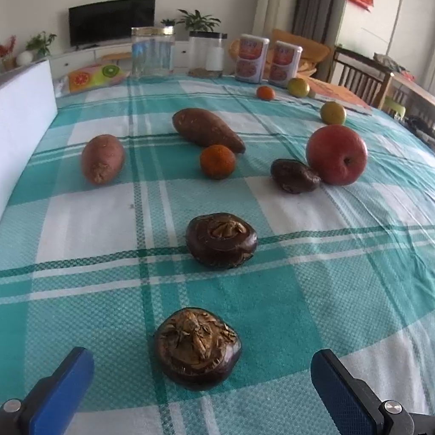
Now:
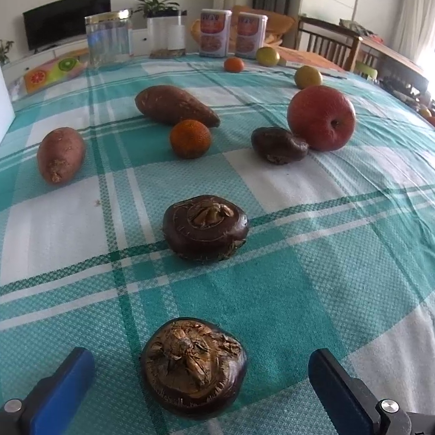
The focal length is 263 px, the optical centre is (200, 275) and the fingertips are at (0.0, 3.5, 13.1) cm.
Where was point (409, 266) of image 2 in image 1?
[397, 295]
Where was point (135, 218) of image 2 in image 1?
[162, 224]
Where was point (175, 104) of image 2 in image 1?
[207, 128]
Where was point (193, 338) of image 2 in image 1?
[200, 322]
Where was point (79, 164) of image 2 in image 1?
[118, 170]
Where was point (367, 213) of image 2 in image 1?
[365, 244]
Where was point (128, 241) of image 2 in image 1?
[155, 242]
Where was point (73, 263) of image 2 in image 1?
[105, 253]
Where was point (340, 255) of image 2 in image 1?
[333, 277]
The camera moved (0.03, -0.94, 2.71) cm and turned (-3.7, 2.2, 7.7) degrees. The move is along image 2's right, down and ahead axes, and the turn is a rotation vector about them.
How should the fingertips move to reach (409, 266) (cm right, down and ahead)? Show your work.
Match in image 1: (397, 295)
Lens distortion: too large to triangulate
Depth by eye ≈ 14.9 cm
Right of the camera ≈ 15.4 cm
Down from the camera ≈ -0.7 cm
From the fingertips = (right, down, depth) - fingertips = (15.4, -0.7, 14.9) - (0.0, 3.5, 13.1) = (15.4, -4.2, 1.8) cm
Between the fingers? no
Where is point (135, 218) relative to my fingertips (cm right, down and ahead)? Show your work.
Match in image 1: (162, 224)
Lens distortion: small
With the camera's turn undone = (162, 224) rotated by (3.7, -2.2, -7.7) degrees = (143, 212)
Parallax in x = 143 - 135 = 8 px, too small to triangulate
Depth by eye ≈ 15.8 cm
Right of the camera ≈ -4.1 cm
Down from the camera ≈ -3.5 cm
From the fingertips = (right, down, depth) - fingertips = (-4.1, -3.5, 15.8) - (0.0, 3.5, 13.1) = (-4.1, -7.0, 2.7) cm
Between the fingers? no
